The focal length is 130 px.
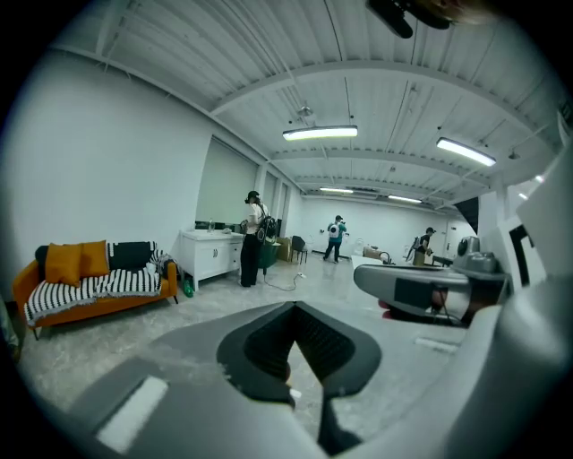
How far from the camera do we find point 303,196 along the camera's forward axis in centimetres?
530.4

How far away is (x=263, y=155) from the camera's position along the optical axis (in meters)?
2.872

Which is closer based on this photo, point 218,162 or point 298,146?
point 218,162

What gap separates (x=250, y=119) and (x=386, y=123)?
2206mm

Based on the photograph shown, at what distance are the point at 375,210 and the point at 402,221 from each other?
111.5 cm

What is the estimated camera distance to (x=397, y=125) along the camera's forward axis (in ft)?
4.508

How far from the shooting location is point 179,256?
1700 mm

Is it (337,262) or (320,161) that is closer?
(320,161)

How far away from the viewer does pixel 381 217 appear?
4.431 metres

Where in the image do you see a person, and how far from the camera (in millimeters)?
(252, 238), 1911 millimeters

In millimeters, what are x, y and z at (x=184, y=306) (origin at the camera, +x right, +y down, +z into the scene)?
(-1204, 839, 1200)

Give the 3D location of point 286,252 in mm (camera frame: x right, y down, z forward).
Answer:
(-117, 558, 3820)

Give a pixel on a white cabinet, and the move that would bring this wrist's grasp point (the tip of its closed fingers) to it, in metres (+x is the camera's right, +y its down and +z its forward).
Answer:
[210, 251], offset (-1.140, 0.212, 1.647)

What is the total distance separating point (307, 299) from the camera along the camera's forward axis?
1892 mm

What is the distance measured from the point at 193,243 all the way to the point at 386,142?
3474 millimetres

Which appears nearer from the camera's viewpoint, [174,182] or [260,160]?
[174,182]

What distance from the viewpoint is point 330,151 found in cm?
253.5

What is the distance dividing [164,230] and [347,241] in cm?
528.0

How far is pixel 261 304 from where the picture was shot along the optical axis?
5.307 ft
